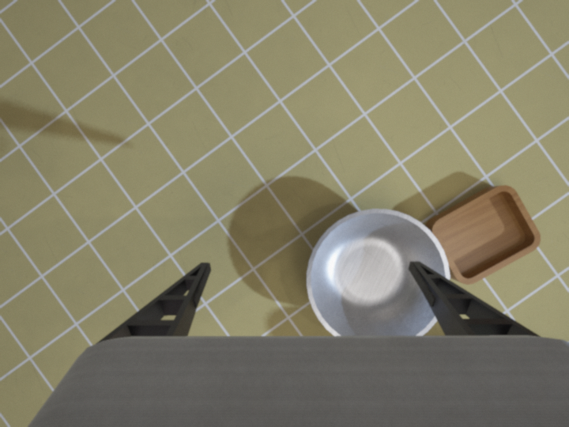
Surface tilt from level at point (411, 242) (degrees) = 49
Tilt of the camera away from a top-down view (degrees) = 1
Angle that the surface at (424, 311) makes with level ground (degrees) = 59
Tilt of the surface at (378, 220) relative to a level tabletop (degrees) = 56
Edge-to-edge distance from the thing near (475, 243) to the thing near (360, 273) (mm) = 11
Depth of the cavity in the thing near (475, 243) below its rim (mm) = 8
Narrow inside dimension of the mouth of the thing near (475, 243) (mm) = 46
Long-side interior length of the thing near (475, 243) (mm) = 61
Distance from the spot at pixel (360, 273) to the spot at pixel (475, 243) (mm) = 91
